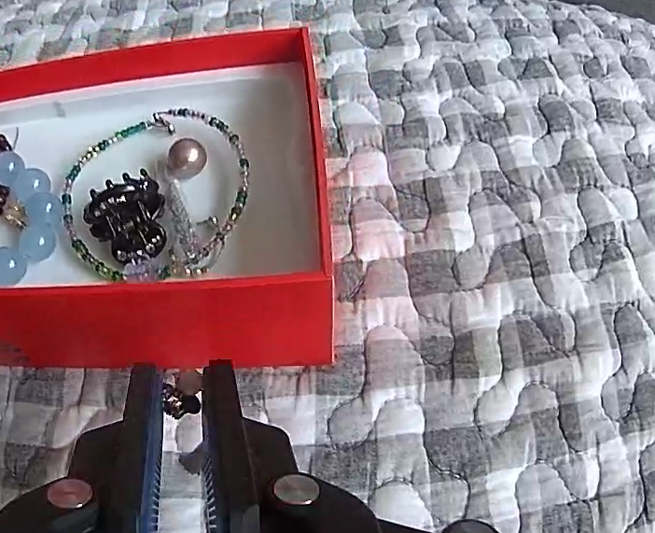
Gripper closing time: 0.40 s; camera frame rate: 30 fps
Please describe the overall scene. An open red box with a pale interior rests on a grey and white quilted cover. Inside it are strings of beads, a dark claw-style clip and a shiny pearl-like ball attached to a glittery piece. The dark jaws of a gripper extend into view from the bottom, with a small cluster of beads visible between them.
what is distance of the pearl pin seen at (186,156) to the camera
Tell me briefly. 0.167 m from the camera.
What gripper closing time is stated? The stated gripper closing time is 0.40 s.
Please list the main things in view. Box, beaded jewellery, dark hair clip, pearl-like ball, quilted cover, gripper jaws
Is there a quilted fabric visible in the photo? Yes, a quilted fabric is visible.
